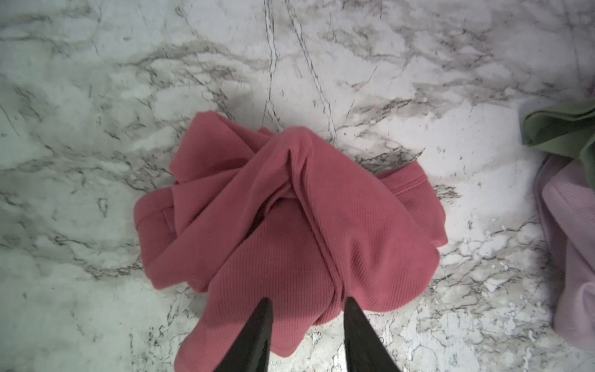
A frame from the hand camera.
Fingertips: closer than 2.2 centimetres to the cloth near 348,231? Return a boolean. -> False
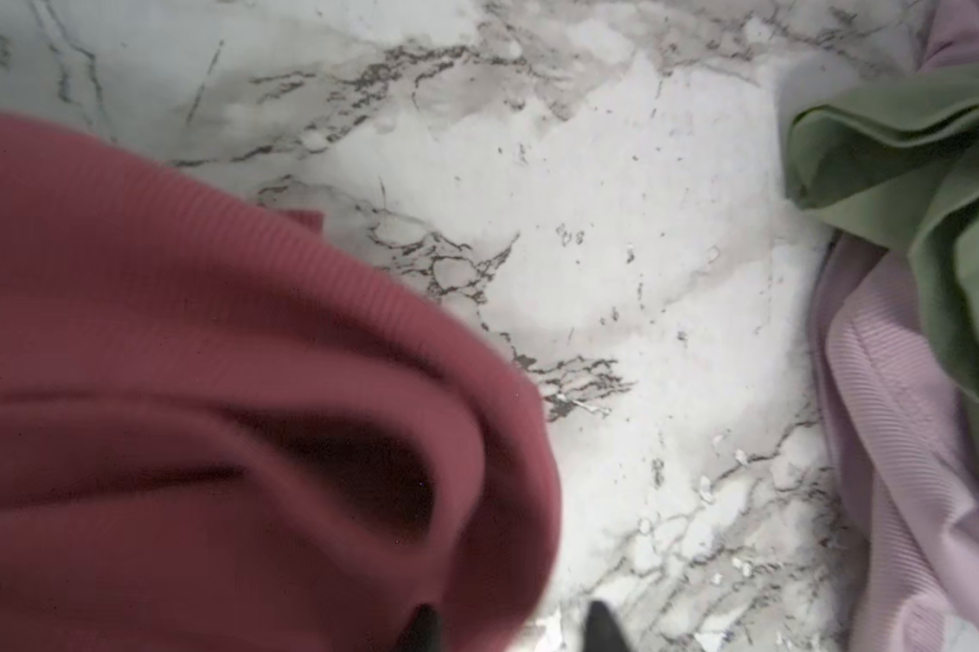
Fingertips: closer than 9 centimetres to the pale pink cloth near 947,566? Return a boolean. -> False
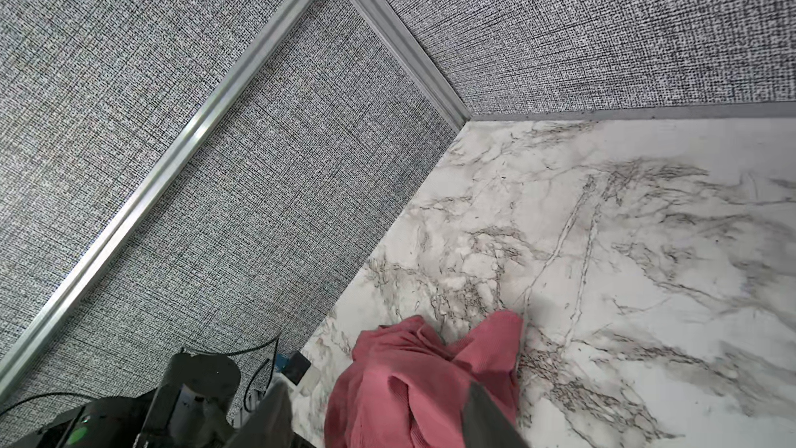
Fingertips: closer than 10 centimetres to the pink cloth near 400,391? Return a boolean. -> False
